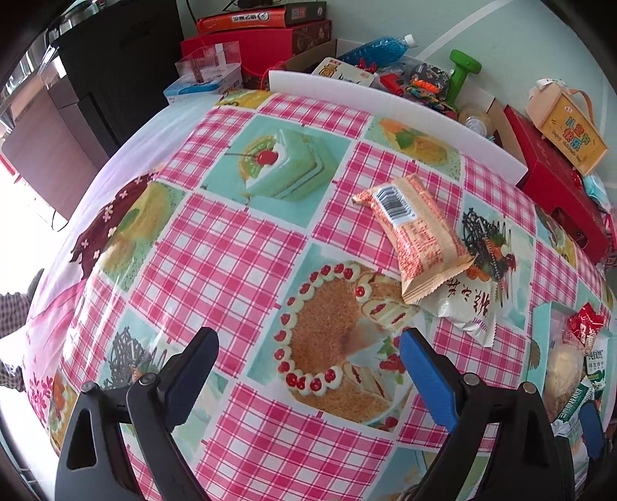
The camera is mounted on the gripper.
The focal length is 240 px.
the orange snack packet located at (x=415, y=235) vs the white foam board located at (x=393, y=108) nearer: The orange snack packet.
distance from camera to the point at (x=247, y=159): 21.4 cm.
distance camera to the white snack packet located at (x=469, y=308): 15.2 cm.
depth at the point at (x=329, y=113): 23.3 cm.
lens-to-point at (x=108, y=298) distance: 16.6 cm.
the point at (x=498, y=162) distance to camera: 22.3 cm.
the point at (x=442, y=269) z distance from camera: 14.3 cm.
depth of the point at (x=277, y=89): 28.5 cm.
